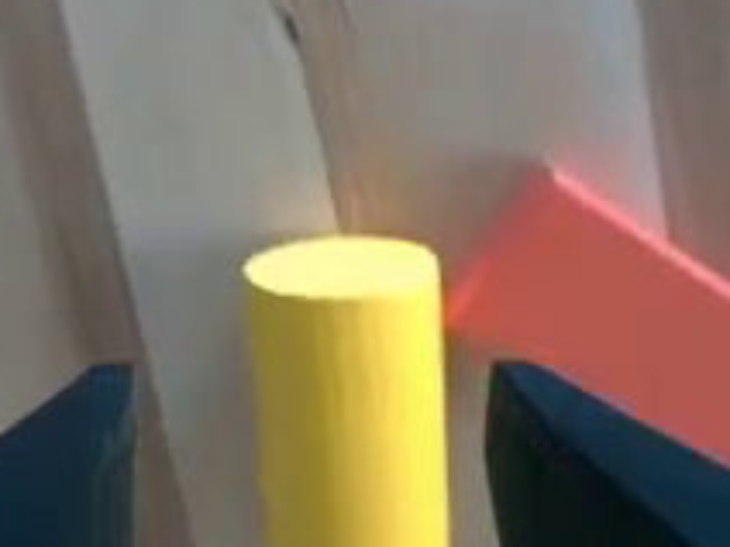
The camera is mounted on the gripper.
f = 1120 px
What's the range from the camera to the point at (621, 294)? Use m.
0.18m.
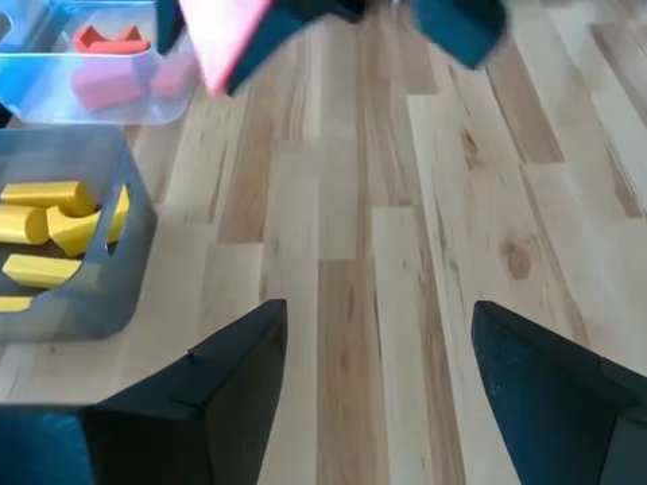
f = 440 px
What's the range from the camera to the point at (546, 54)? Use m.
0.47m.
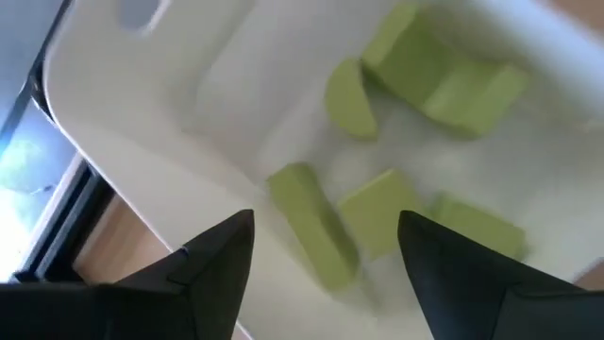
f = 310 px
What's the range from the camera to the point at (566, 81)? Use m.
0.11m.
